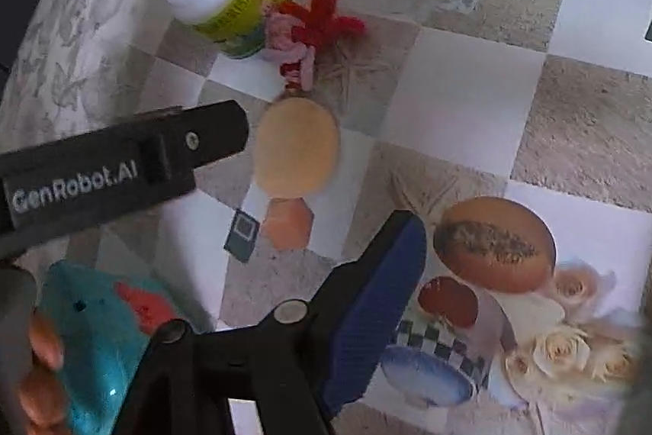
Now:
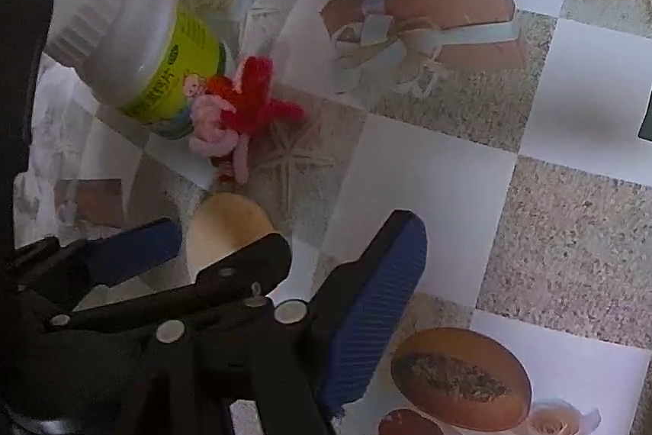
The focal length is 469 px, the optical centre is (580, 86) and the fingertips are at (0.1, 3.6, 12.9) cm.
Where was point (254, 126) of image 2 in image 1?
[321, 39]
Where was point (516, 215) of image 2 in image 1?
[545, 100]
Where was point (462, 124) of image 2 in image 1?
[500, 32]
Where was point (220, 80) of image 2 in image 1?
[290, 4]
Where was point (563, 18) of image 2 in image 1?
out of view
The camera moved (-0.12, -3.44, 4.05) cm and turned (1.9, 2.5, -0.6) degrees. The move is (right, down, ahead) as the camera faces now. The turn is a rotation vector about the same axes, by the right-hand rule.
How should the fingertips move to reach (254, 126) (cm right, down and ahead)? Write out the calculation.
Same point in image 1: (321, 39)
Lens distortion: too large to triangulate
Depth ≈ 15.8 cm
Right of the camera ≈ -13.3 cm
Down from the camera ≈ 1.6 cm
Offset = (right, down, depth) - fingertips = (-13.3, 1.6, 15.8) - (0.1, 3.6, 12.9) = (-13.4, -2.0, 2.9) cm
Between the fingers? no
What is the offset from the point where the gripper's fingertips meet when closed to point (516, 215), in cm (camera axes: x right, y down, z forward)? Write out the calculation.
Same point in image 1: (545, 100)
Lens distortion: small
With the camera's turn undone = (545, 100) rotated by (-1.9, -2.5, 0.6) degrees = (524, 115)
Disparity in y = 115 - 215 = -100 px
Pixels from centre = 115 - 86 = 29 px
Depth = (focal length × move down - pixels from centre × move ahead) / disparity = (469 × (-3.44) - 29 × 4.05) / (-100) = (-1613.36 - 117.45) / (-100) = -1730.81 / (-100) = 17.3 cm
Right of the camera = (x - centre x) × depth / focal length = (516 - 580) × 17.3 / 469 = -2.4 cm
Down from the camera = (y - centre y) × depth / focal length = (215 - 86) × 17.3 / 469 = 4.8 cm
Offset = (right, down, depth) - fingertips = (-2.4, 4.8, 17.3) - (0.1, 3.6, 12.9) = (-2.5, 1.2, 4.4) cm
Between the fingers? no
